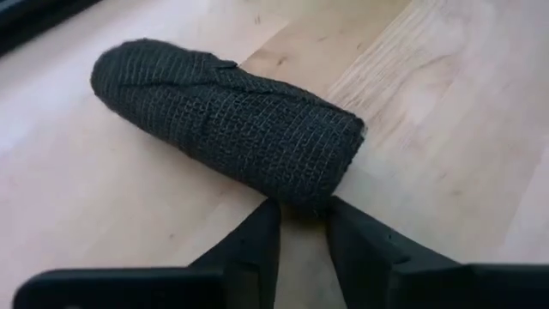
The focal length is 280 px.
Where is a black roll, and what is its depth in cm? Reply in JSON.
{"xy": [227, 121], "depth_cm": 9.3}
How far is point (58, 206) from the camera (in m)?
0.119
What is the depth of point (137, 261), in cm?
10.8
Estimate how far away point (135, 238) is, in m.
0.112
